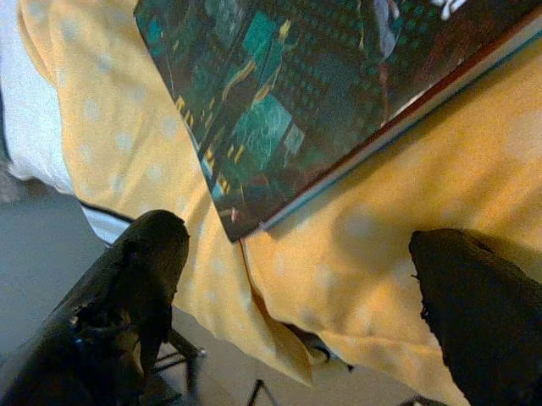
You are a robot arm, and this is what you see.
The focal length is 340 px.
Taking depth into account, pixel (153, 175) and pixel (125, 37) are 8.1 cm apart.
From the viewpoint of this photo, pixel (153, 175) is 20.5 cm away.
Going straight from pixel (522, 331) to pixel (215, 147) covers 12.8 cm.
Between pixel (522, 331) and pixel (413, 138), the lens is nearest to pixel (522, 331).
Pixel (198, 211) lies at roughly 19.4 cm from the camera.
From where the picture was taken, pixel (125, 37) is about 19.8 cm away.
